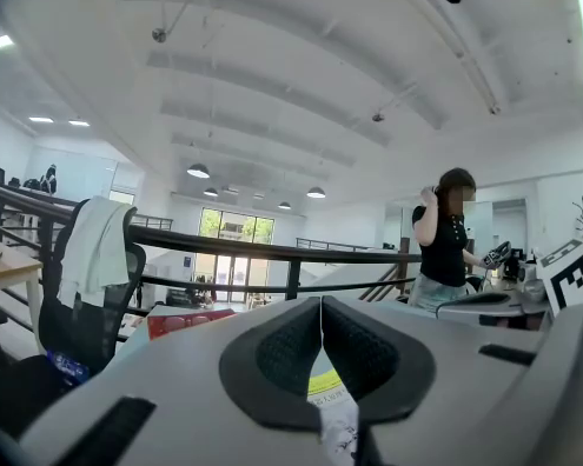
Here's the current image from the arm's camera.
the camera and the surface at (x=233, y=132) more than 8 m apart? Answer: No
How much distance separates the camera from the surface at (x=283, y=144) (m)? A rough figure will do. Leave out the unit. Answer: 4.6
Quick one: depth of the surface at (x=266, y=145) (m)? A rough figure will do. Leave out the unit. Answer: 4.8
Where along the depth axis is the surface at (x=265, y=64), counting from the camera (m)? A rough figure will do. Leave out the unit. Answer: 2.3
